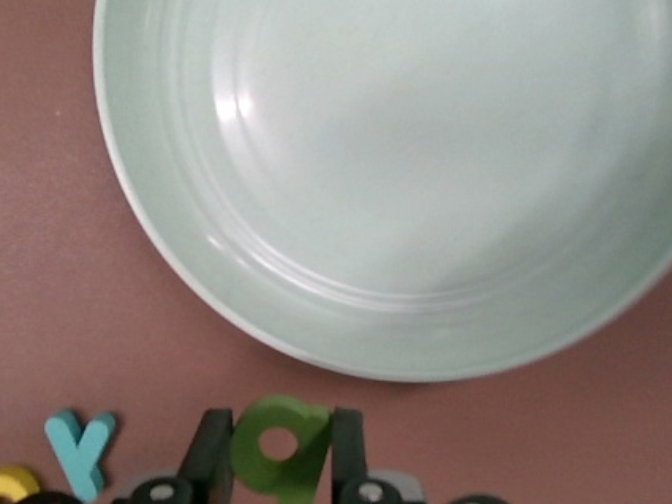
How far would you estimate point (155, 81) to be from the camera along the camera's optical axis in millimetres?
190

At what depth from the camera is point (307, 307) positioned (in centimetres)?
20.7

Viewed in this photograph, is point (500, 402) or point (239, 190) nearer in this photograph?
point (239, 190)

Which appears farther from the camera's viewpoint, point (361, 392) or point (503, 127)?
point (361, 392)

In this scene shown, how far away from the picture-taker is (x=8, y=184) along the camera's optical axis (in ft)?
0.694

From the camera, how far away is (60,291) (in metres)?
0.219

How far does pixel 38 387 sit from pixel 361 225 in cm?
13.4

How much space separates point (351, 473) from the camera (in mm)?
129

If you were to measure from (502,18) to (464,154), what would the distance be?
0.150 ft

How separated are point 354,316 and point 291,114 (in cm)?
7.2

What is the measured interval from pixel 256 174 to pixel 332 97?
0.036 m

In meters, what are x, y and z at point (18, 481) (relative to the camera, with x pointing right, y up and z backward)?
(-0.118, -0.085, -0.227)

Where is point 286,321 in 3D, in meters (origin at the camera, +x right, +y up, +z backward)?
(-0.016, -0.022, -0.200)

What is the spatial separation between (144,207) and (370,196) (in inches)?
2.91

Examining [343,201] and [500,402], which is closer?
[343,201]

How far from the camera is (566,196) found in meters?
0.209

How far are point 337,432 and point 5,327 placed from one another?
0.143 metres

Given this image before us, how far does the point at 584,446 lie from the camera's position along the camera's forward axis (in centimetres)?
23.2

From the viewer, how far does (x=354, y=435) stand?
14.5cm

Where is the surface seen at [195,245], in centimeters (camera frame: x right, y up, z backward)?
(-4.5, 0.2, -19.4)

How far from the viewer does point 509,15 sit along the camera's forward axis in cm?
19.8
